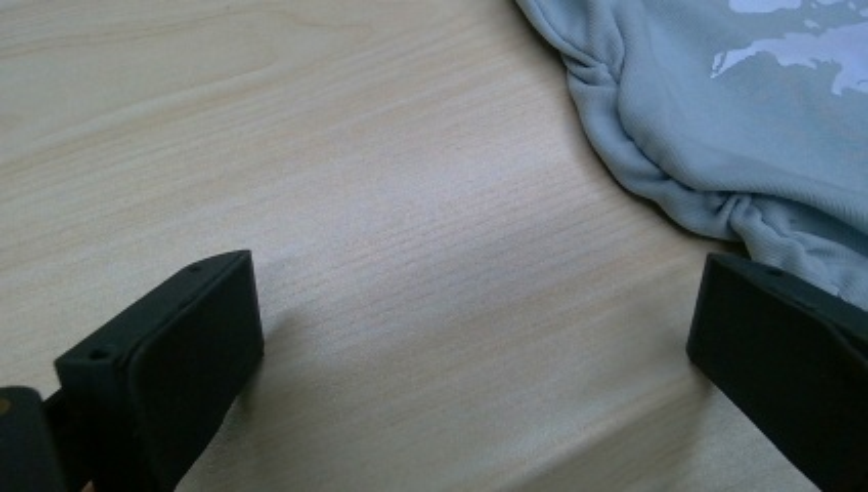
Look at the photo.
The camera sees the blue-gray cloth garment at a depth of 12.0 centimetres.
